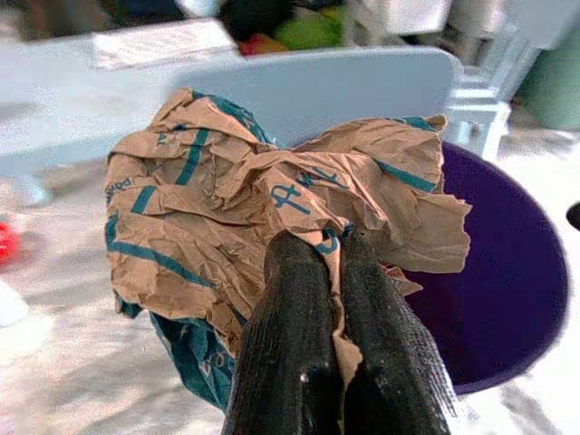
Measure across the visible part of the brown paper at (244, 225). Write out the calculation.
Actual size ≈ 12.3 cm
Endpoints: (108, 210), (467, 250)
Apparent size = √((467 - 108)² + (250 - 210)²) = 361 px
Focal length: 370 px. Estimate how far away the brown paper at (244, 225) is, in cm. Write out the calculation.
Depth = focal length · actual size / apparent size = 370 · 12.3 / 361 = 12.6 cm
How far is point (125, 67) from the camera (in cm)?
85.6
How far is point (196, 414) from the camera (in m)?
0.773
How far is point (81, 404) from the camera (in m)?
0.790
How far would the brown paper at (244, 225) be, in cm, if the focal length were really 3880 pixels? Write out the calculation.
Depth = focal length · actual size / apparent size = 3880 · 12.3 / 361 = 132.2 cm
